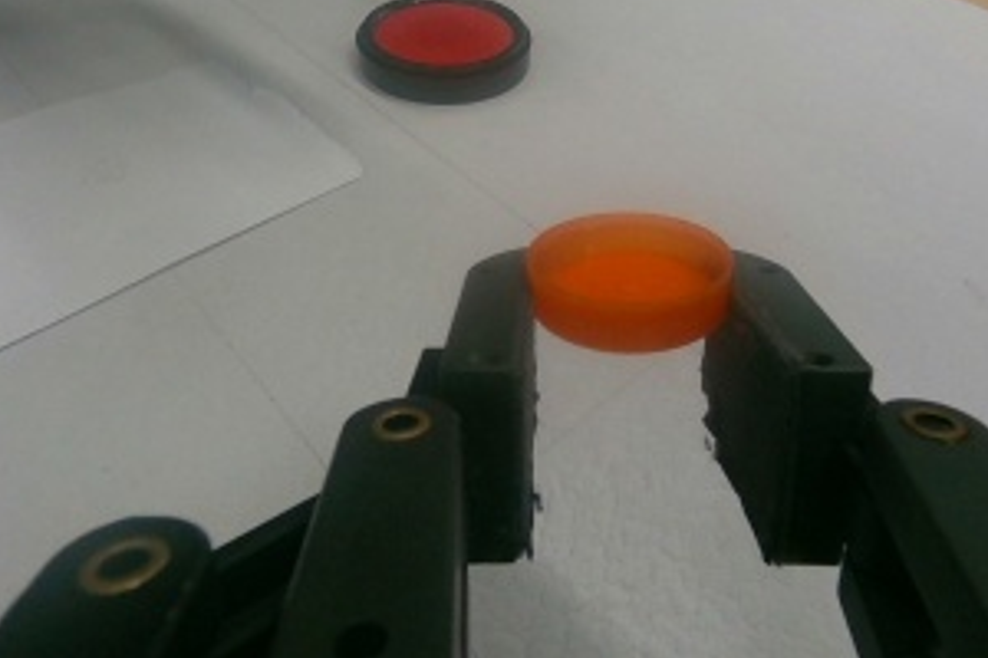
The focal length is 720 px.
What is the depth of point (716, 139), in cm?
26.5
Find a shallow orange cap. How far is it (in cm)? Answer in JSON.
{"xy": [630, 271], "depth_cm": 11.0}
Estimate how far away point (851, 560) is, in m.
0.073
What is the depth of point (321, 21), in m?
0.310
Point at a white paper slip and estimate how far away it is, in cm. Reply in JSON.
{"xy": [34, 212], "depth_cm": 21.3}
